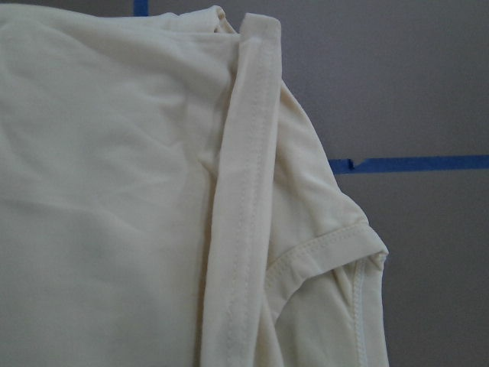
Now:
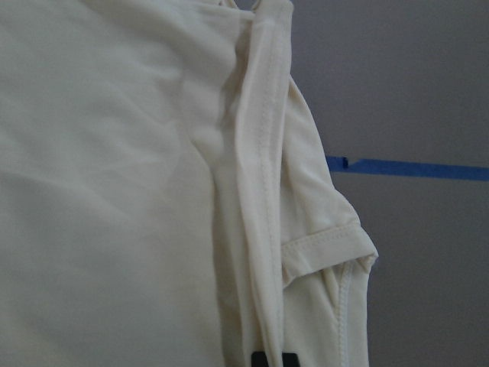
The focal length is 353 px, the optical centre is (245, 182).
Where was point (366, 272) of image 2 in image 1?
[379, 270]
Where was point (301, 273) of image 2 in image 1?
[311, 274]
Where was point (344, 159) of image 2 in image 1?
[349, 161]
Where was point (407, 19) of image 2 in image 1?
[405, 17]
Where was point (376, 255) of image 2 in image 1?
[386, 252]
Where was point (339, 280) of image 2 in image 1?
[352, 279]
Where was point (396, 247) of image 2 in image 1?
[411, 243]
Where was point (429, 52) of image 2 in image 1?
[430, 46]
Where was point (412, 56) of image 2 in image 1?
[413, 52]
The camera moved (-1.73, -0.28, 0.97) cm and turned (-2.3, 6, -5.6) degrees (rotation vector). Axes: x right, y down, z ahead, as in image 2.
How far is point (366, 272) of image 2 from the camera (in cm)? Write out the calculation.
Match in image 1: (379, 270)
Lens distortion: small
With the camera's turn undone = (379, 270) rotated by (2.3, -6, 5.6) degrees = (329, 263)
Parallax in x = 329 − 366 = -37 px
Pixels from centre = 329 − 245 = 84 px
Depth = (focal length × move right − pixels from centre × move ahead) ÷ parallax = (353 × (-1.73) − 84 × 0.97) ÷ (-37) = (-610.69 − 81.48) ÷ (-37) = -692.17 ÷ (-37) = 18.7 cm
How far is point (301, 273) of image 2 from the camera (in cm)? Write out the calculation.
Match in image 1: (311, 274)
Lens distortion: small
With the camera's turn undone = (311, 274) rotated by (2.3, -6, 5.6) degrees = (265, 262)
Parallax in x = 265 − 301 = -36 px
Pixels from centre = 265 − 245 = 20 px
Depth = (focal length × move right − pixels from centre × move ahead) ÷ parallax = (353 × (-1.73) − 20 × 0.97) ÷ (-36) = (-610.69 − 19.4) ÷ (-36) = -630.09 ÷ (-36) = 17.5 cm
